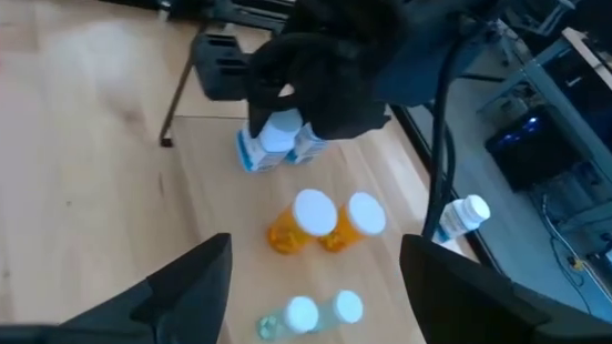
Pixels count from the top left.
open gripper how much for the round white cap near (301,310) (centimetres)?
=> 2.7 cm.
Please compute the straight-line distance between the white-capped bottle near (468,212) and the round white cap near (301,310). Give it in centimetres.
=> 36.6 cm.
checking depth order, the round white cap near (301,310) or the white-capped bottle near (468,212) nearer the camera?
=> The round white cap.
